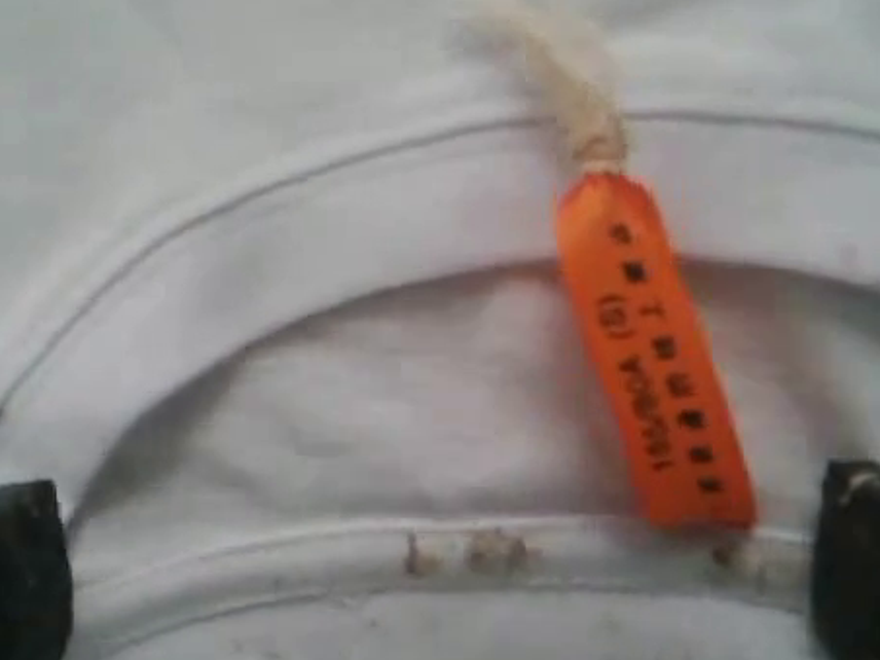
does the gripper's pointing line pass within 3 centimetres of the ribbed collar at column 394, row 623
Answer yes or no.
yes
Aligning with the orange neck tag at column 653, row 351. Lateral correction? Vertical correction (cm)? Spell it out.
two centimetres right, three centimetres up
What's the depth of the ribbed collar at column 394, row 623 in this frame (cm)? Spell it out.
thirteen centimetres
